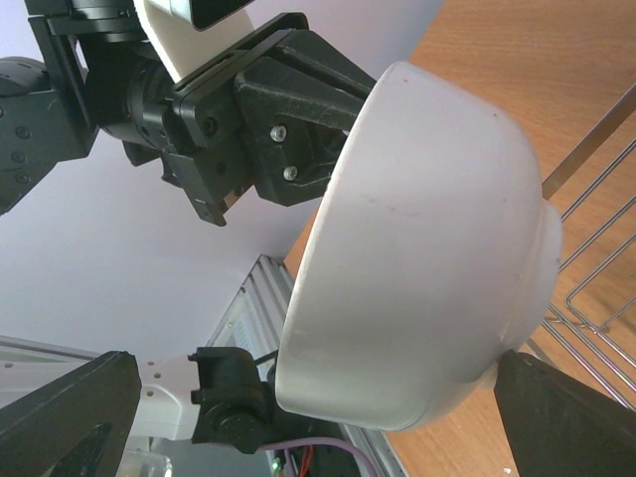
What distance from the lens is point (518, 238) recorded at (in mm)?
80

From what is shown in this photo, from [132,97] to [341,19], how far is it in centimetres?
46.0

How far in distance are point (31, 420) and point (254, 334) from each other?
0.589 meters

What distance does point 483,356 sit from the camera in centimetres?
8.5

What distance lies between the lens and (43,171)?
0.208 metres

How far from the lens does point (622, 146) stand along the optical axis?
29.1 centimetres

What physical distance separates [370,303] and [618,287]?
27.1 centimetres

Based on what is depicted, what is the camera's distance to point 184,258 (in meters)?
0.662

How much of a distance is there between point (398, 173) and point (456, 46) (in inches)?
19.58

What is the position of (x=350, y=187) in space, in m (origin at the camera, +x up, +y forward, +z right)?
(0.009, 0.073, 0.007)

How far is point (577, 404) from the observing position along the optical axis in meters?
0.068

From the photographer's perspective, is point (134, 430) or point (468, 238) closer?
point (468, 238)

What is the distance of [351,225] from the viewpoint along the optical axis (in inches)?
2.87

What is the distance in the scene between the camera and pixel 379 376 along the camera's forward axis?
0.272ft

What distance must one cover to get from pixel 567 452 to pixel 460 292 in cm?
3.4

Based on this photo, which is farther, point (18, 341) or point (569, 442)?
point (18, 341)

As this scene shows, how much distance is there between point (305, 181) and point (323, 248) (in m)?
0.114

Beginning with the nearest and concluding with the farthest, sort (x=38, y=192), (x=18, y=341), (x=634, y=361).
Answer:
(x=634, y=361) < (x=38, y=192) < (x=18, y=341)

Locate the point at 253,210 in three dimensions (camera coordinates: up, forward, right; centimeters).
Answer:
(4.3, 66.5, -10.4)

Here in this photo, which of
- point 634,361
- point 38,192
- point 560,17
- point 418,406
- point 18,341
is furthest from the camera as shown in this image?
point 18,341

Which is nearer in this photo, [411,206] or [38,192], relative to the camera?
[411,206]

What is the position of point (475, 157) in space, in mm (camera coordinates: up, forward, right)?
(16, 80, 33)

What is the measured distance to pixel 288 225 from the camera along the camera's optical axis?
699mm
